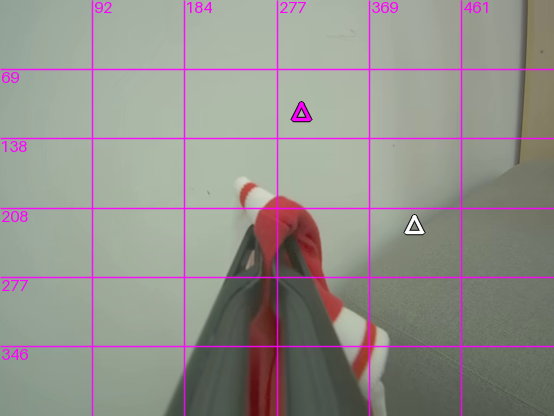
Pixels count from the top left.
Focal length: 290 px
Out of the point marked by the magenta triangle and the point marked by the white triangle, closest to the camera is the point marked by the magenta triangle.
